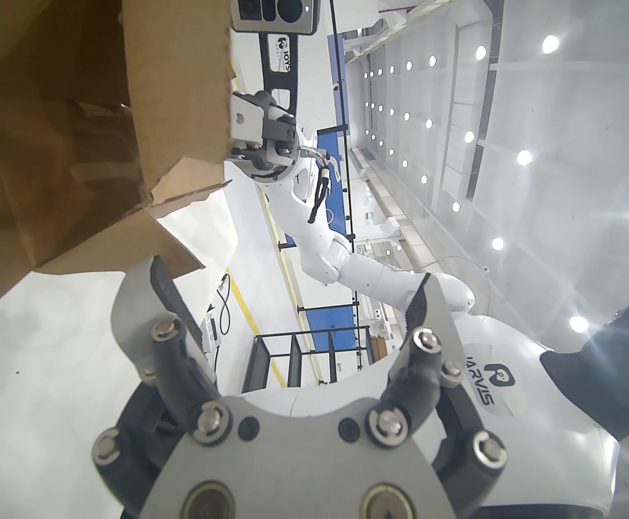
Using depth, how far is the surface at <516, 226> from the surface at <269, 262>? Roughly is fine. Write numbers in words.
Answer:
Three hundred sixty-six centimetres
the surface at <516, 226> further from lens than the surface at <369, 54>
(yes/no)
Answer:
No
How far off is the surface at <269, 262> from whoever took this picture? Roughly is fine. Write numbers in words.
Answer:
Three hundred eleven centimetres
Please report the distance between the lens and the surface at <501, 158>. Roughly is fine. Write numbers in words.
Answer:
Three hundred thirty-three centimetres
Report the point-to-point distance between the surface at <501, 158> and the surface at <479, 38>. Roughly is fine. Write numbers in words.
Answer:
One hundred eighty-one centimetres
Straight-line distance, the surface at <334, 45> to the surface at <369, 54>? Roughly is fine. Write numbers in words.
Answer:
Four hundred sixty-two centimetres
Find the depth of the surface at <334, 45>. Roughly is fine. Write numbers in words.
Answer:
Two hundred twenty-four centimetres
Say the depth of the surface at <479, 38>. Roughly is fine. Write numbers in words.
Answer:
Three hundred twelve centimetres
